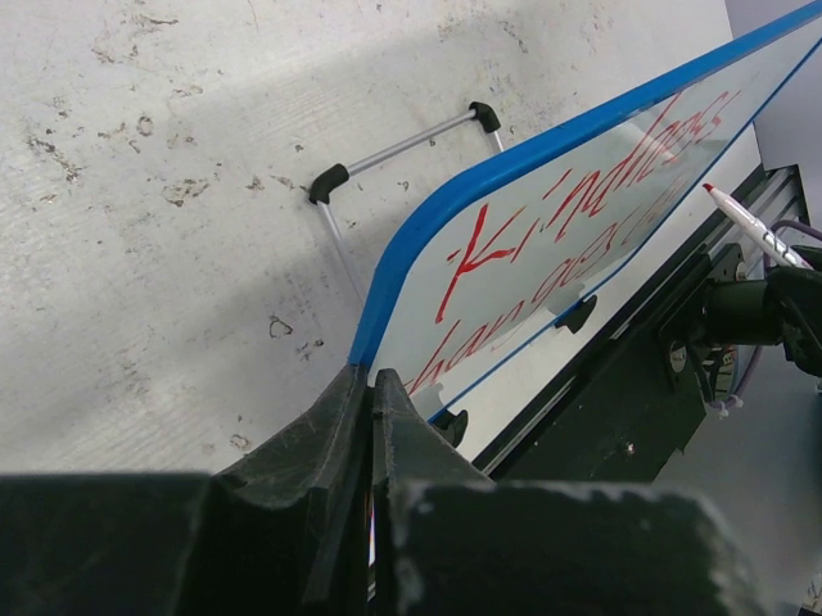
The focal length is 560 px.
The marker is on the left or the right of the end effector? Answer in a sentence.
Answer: In the photo, the marker is found to the right of the gripper.
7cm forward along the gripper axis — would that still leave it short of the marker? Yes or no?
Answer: Yes
